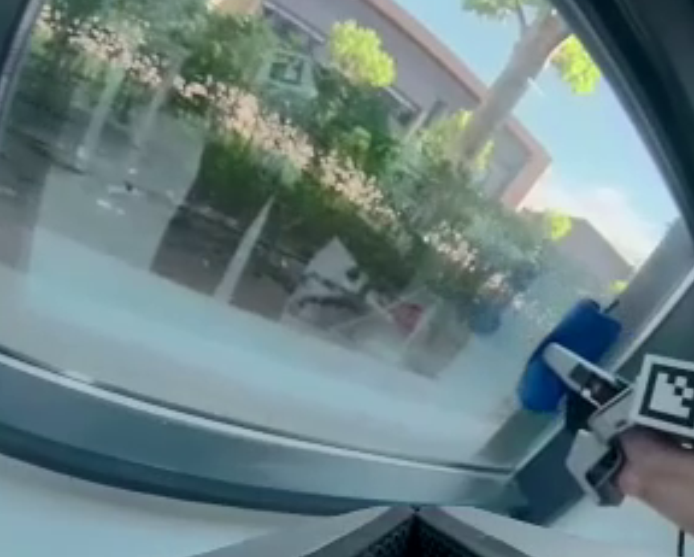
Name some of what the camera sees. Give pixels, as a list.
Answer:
- glass (254, 201)

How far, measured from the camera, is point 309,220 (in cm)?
35.9

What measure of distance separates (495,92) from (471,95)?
1.06 inches

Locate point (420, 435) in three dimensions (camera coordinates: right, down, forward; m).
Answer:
(0.114, 0.250, 0.537)

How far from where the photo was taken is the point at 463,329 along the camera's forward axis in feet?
1.542

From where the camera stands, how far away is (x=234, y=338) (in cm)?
39.6

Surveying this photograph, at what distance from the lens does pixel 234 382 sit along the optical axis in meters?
0.416

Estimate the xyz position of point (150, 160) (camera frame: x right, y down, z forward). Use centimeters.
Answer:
(-16.8, -10.3, 29.9)

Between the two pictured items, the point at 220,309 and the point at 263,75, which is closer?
the point at 263,75

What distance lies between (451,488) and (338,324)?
358 mm

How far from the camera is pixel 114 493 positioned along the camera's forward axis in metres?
0.304

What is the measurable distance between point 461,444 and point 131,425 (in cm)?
50.8

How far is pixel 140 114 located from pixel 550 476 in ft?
2.688

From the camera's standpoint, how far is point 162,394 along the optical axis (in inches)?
15.18

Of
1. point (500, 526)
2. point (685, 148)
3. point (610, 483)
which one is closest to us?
point (500, 526)

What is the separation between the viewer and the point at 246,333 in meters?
0.398

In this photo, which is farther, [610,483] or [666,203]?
[666,203]

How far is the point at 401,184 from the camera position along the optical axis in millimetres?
362
